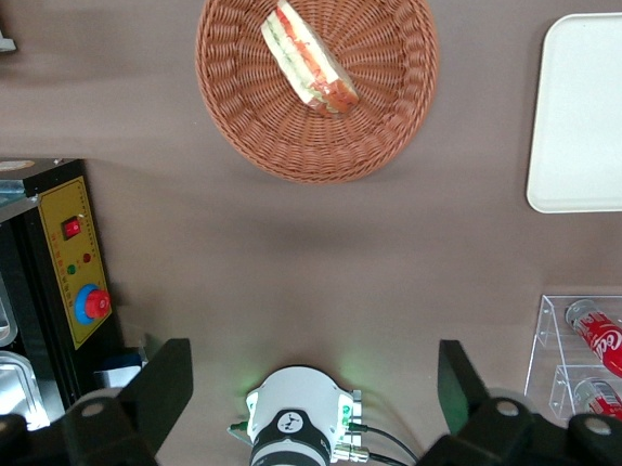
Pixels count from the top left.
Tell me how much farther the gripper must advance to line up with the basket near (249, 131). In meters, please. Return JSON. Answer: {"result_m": 0.415}
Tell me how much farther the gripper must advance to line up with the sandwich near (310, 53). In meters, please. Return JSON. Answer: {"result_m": 0.325}
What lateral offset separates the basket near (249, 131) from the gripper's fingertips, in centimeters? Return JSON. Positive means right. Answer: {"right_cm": -11.8}
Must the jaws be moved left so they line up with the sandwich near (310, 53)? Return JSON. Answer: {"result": true}
